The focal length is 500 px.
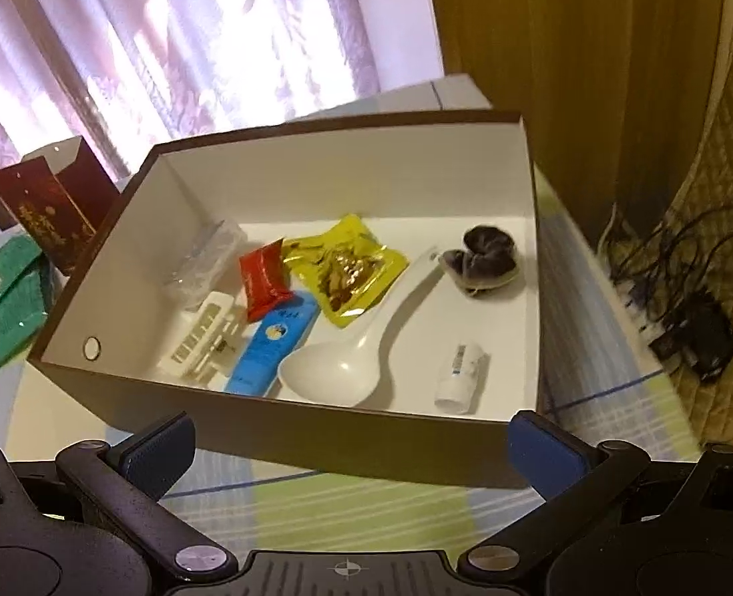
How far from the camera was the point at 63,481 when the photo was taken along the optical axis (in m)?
0.07

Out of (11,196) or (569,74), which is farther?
(569,74)

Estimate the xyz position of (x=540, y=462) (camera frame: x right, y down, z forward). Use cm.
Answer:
(4.2, 3.9, 11.0)

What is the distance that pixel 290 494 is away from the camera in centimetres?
33.0

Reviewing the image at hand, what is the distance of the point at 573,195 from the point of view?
0.81 metres

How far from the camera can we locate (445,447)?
0.813 feet

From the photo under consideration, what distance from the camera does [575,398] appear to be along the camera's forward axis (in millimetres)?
327

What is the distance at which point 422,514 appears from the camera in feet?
0.99

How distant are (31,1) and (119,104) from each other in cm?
45.2

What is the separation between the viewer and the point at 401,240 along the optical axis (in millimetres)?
445

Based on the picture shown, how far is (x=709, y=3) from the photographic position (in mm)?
539

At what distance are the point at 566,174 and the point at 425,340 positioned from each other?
546mm

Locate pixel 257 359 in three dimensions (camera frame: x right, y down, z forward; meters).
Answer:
(-0.084, 0.047, 0.378)

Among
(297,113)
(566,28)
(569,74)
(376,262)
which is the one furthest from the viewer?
(297,113)

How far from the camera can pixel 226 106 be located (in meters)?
1.46

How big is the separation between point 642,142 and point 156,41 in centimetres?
127.2

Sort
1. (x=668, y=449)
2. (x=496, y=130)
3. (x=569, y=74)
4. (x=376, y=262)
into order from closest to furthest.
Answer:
(x=668, y=449), (x=496, y=130), (x=376, y=262), (x=569, y=74)

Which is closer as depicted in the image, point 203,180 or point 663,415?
point 663,415

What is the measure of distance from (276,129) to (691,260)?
0.67 meters

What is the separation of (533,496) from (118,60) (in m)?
1.48

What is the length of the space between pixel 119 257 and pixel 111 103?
1.20 metres

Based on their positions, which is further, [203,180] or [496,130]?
[203,180]

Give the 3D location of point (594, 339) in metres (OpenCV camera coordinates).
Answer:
(0.173, 0.031, 0.349)
